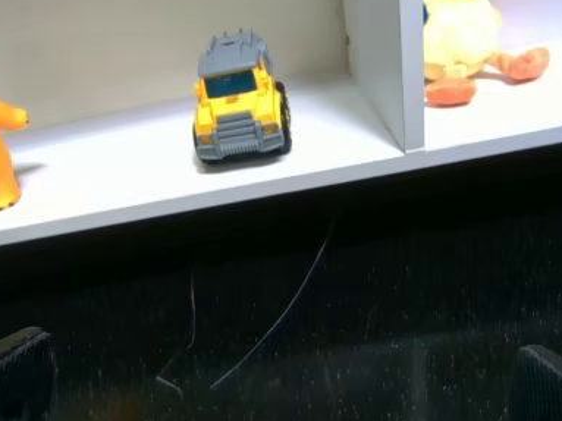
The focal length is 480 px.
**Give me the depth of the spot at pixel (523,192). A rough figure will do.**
0.40 meters.

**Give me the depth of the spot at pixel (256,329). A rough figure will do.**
0.32 meters.

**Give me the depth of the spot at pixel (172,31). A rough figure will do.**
0.42 meters.

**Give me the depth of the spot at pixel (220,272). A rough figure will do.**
0.38 meters.

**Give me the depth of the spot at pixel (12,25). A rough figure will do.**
0.41 meters.

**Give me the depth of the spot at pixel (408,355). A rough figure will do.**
0.28 meters.

